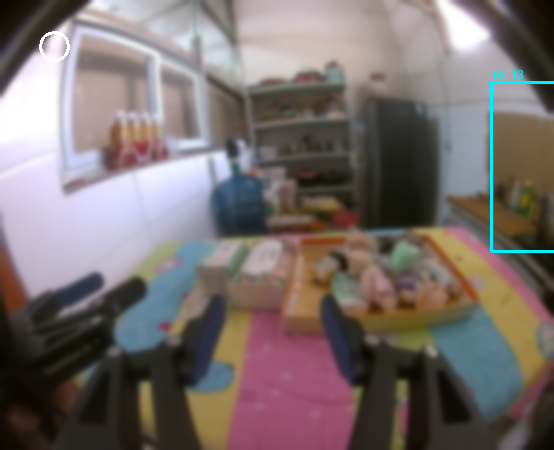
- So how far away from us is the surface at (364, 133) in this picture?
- It's about 6.5 feet away.
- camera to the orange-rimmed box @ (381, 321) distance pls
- The depth is 0.8 feet.
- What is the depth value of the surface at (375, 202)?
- Looks like 6.4 feet.
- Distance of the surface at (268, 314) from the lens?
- Depth: 1.0 feet.
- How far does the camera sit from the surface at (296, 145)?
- 6.6 feet or so.
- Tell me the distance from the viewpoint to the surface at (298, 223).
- Maybe 3.7 feet.
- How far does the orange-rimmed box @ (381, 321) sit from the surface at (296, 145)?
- About 6.8 feet.
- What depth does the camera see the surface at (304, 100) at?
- The depth is 6.4 feet.
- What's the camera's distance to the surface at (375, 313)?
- Depth: 0.9 feet.
